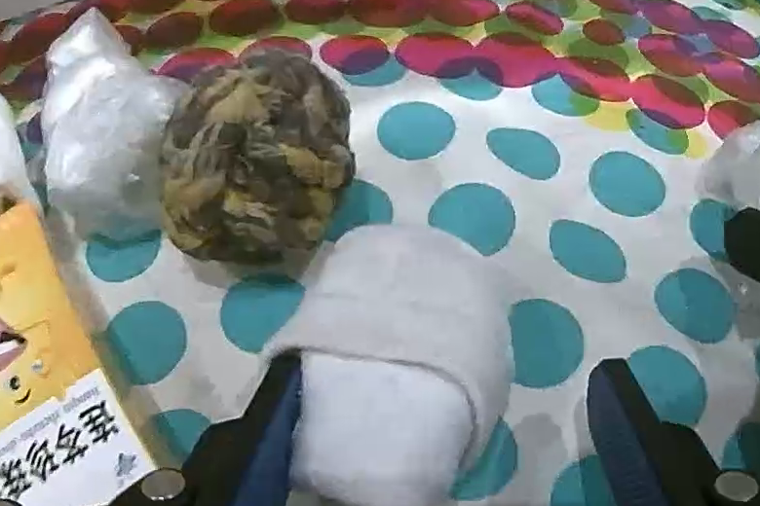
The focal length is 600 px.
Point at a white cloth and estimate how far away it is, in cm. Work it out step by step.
Location: (397, 328)
Edge pixels: (287, 323), (483, 448)
Span in pixels = sqrt((483 - 287)^2 + (448 - 323)^2) = 232 px
Actual span: about 4.7 cm
Distance from the camera = focal length * actual span / span in pixels = 600 * 4.7 / 232 = 12.2 cm
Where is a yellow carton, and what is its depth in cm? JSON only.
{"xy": [22, 416], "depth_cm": 9.4}
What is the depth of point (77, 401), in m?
0.098
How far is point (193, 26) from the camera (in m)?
0.223
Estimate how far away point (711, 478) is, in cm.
7.6
